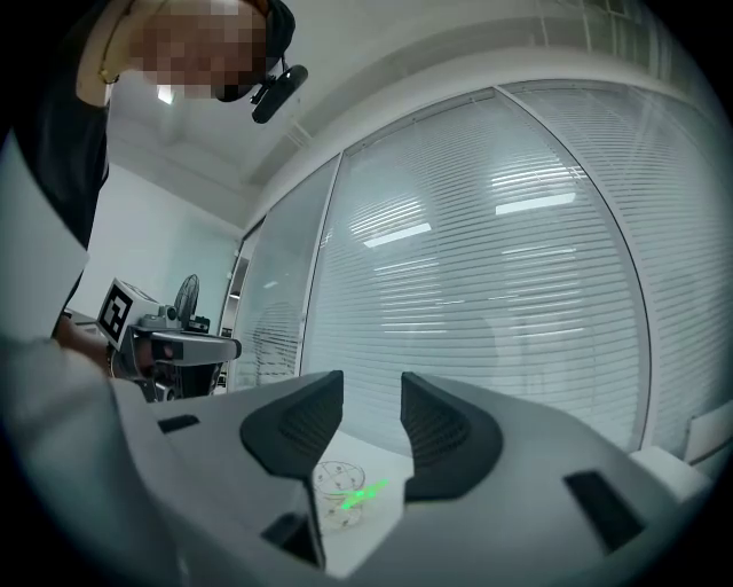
Seen from the camera, of point x=365, y=345 and point x=323, y=251 the further one is point x=323, y=251.
Measured point to point, point x=422, y=164 and point x=375, y=151 are 38 centimeters apart.
Point x=241, y=220 sits 202 centimeters from the camera.
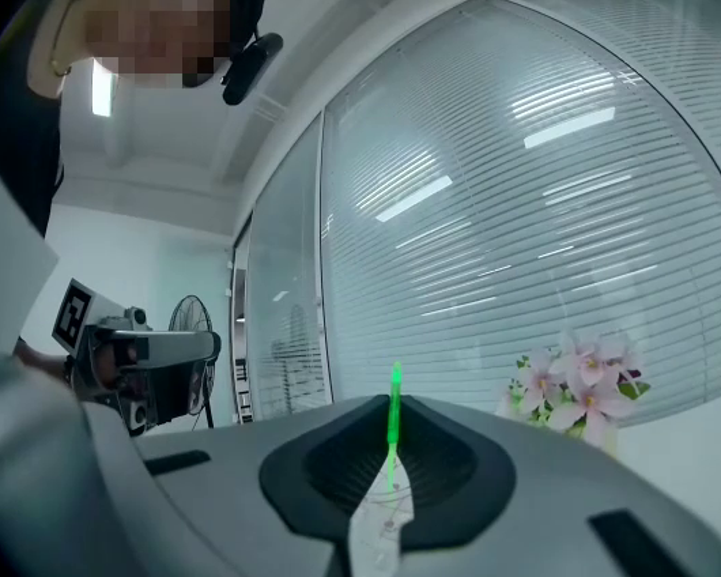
Seen from the camera, of point x=324, y=264 and point x=406, y=256 the further one is point x=324, y=264.
Measured point to point, point x=323, y=297 and point x=305, y=403 are 44 centimeters apart.
Point x=529, y=339 sits 28 centimeters from the camera.
